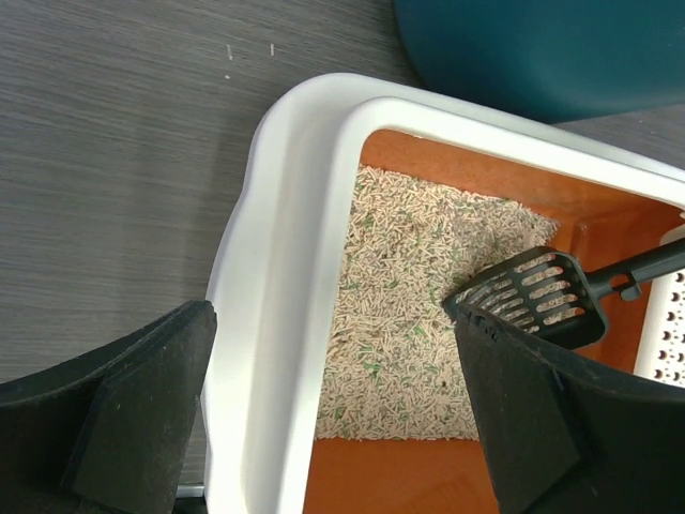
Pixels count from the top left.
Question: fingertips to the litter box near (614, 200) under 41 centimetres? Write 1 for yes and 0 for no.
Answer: 1

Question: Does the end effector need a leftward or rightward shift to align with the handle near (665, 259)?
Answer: right

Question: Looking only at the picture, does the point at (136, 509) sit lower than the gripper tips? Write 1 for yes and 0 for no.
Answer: 1

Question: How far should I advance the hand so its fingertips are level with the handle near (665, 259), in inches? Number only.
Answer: 4.6

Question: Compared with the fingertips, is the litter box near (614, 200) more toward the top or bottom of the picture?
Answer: top

